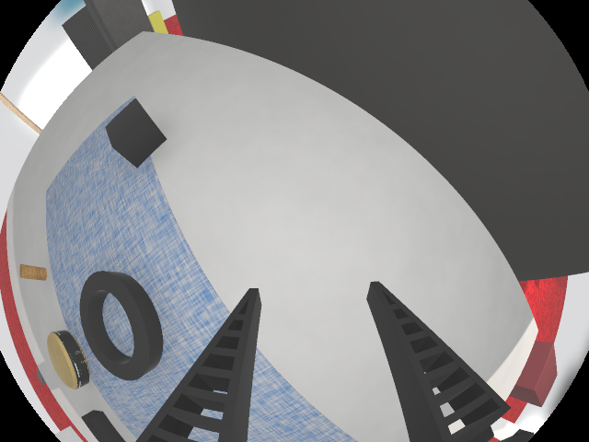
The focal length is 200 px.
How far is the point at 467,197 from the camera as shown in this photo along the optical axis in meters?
0.310

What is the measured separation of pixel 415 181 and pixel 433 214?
0.134ft

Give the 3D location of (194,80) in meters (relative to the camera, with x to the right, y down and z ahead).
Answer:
(-0.146, -0.205, 0.216)

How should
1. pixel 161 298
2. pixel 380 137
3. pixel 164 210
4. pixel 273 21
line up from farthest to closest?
1. pixel 273 21
2. pixel 380 137
3. pixel 164 210
4. pixel 161 298

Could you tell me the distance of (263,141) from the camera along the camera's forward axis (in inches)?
7.49

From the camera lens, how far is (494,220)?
278mm

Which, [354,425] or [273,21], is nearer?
[354,425]

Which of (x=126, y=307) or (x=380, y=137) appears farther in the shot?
(x=380, y=137)

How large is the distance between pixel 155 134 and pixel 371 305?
250 mm

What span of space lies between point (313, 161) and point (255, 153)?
0.188 ft

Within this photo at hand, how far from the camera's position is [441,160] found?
309mm

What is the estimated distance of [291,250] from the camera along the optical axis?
0.165m

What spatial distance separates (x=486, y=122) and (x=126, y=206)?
1.643ft

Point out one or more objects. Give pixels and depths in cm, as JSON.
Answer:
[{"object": "cube", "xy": [134, 133], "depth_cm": 14.5}]

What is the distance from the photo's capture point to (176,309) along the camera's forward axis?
0.479 feet

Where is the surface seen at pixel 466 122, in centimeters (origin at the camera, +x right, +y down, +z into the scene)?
(27.7, -16.0, 21.0)

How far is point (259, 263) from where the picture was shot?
0.161 metres

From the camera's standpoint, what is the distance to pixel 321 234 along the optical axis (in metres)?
0.170
